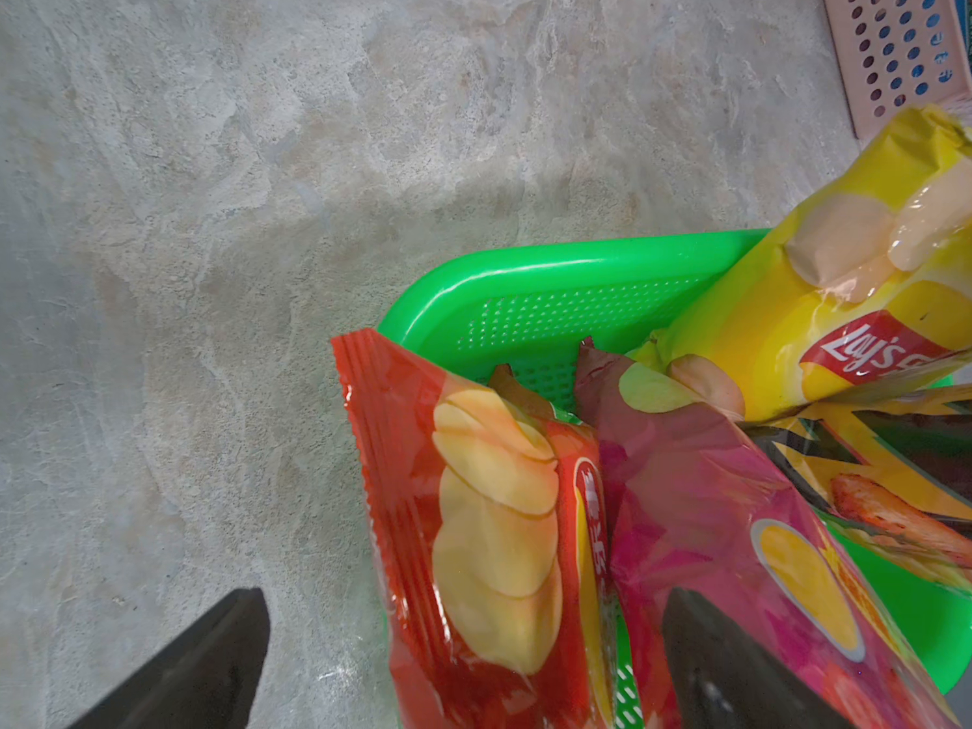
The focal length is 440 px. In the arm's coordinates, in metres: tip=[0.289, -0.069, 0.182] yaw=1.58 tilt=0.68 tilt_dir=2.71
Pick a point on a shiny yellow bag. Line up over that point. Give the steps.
Shiny yellow bag: at (946, 239)
Spot straight below the gripper: (466, 601)
Gap right in the image ≈ 0.207 m
Gap up in the image ≈ 0.104 m
Image right, in the arm's axes = (cos(yaw), sin(yaw)) = (cos(1.58), sin(1.58)) = (-0.009, 1.000)
Image up, in the arm's axes = (-sin(yaw), cos(yaw)) = (-1.000, -0.009)
Move = gap right × image right + gap up × image up = 0.207 × (-0.009, 1.000) + 0.104 × (-1.000, -0.009) = (-0.106, 0.206) m
New position = tip + move = (0.289, -0.069) + (-0.106, 0.206) = (0.183, 0.137) m
Length of the move = √((-0.106)² + 0.206²) = 0.232 m
Lined up to begin with (within 0.02 m)? 0.232 ≥ 0.02, so no
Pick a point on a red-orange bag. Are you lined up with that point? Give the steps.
Red-orange bag: at (482, 480)
Spot straight below the gripper: (466, 601)
Gap right in the image ≈ 0.004 m
Gap up in the image ≈ 0.024 m
Image right, in the arm's axes = (cos(yaw), sin(yaw)) = (cos(1.58), sin(1.58)) = (-0.009, 1.000)
Image up, in the arm's axes = (-sin(yaw), cos(yaw)) = (-1.000, -0.009)
Move = gap right × image right + gap up × image up = 0.004 × (-0.009, 1.000) + 0.024 × (-1.000, -0.009) = (-0.024, 0.004) m
New position = tip + move = (0.289, -0.069) + (-0.024, 0.004) = (0.265, -0.065) m
Length of the move = √((-0.024)² + 0.004²) = 0.024 m
Lined up (within 0.02 m)? 0.024 ≥ 0.02, so no
